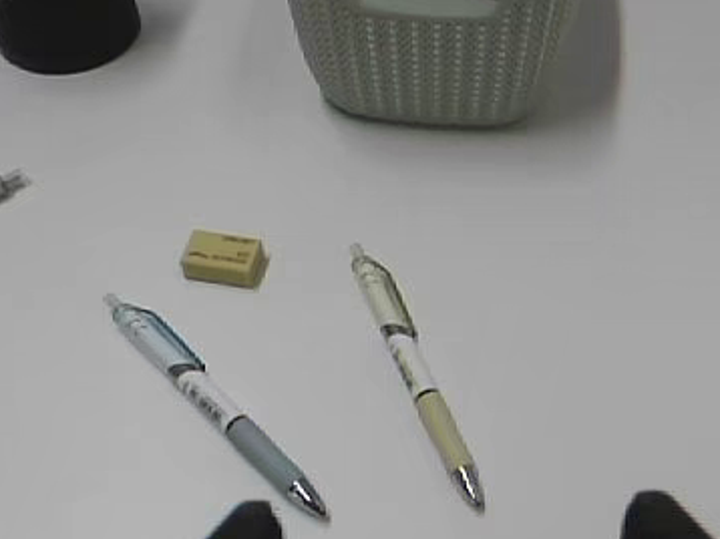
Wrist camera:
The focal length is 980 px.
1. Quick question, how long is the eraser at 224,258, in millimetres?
I make the eraser at 224,258 about 36 millimetres.
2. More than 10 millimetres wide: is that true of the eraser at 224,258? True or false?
True.
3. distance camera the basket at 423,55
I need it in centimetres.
Maybe 46.8 centimetres.
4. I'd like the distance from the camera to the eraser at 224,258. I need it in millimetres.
439 millimetres.
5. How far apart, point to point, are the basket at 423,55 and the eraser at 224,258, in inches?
Looks like 5.3 inches.
